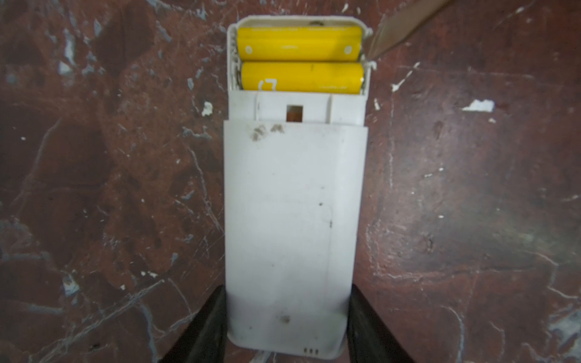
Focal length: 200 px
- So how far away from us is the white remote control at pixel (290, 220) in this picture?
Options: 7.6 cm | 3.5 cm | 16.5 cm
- 7.6 cm
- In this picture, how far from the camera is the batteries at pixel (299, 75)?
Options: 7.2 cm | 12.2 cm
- 7.2 cm
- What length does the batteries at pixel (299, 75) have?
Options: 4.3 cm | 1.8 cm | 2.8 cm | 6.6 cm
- 4.3 cm
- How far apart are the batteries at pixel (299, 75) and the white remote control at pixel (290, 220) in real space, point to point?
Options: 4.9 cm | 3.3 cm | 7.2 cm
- 4.9 cm
